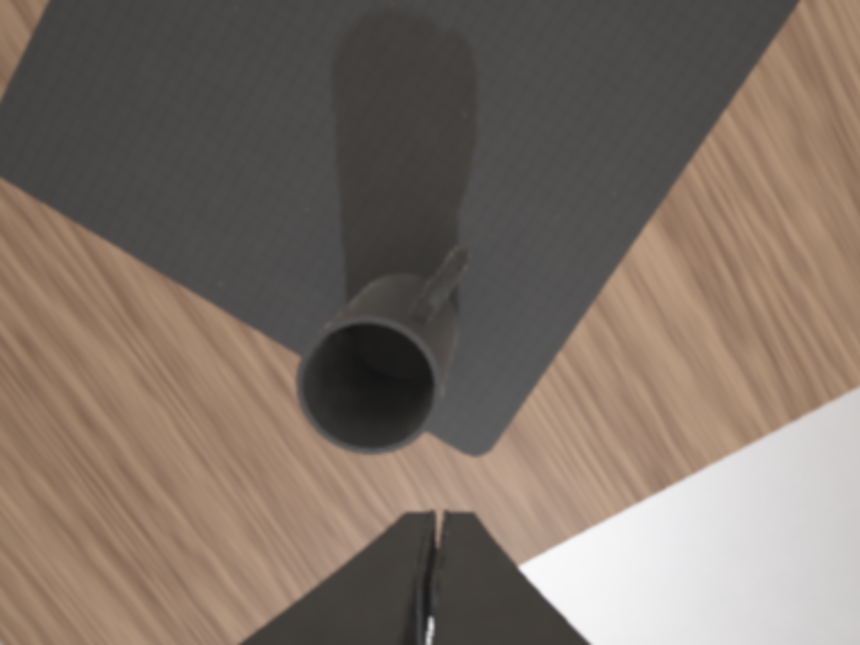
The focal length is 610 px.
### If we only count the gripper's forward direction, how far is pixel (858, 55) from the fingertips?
0.270 m

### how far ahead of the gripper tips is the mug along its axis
0.262 m

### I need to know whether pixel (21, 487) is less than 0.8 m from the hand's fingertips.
yes

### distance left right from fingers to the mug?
0.064 m left

